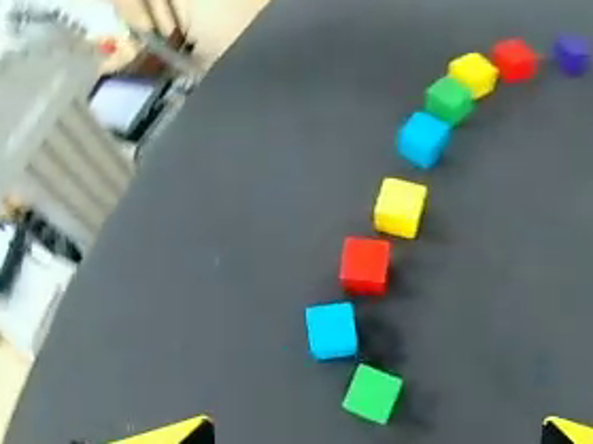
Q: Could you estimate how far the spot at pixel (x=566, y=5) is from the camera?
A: approximately 44.8 cm
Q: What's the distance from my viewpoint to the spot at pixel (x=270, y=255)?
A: approximately 34.5 cm
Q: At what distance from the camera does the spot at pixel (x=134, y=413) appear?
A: approximately 30.5 cm
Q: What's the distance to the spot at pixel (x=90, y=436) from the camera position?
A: approximately 30.1 cm
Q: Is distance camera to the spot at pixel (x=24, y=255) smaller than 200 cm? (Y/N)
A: Y
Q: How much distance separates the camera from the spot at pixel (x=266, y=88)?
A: approximately 43.0 cm
